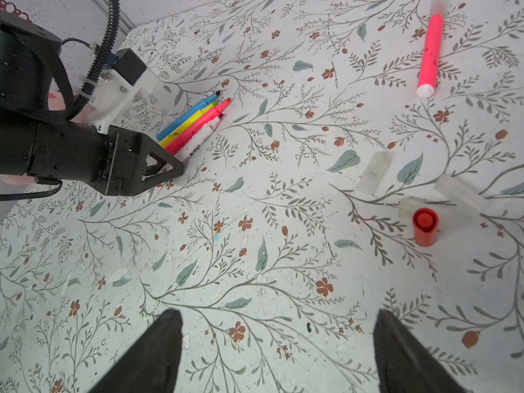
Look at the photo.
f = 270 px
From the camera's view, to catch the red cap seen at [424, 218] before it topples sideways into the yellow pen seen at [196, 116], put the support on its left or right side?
left

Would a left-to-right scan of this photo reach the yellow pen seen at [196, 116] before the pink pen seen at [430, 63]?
yes

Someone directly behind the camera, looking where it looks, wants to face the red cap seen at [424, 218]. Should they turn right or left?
right

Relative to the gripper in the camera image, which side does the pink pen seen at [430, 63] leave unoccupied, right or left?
left

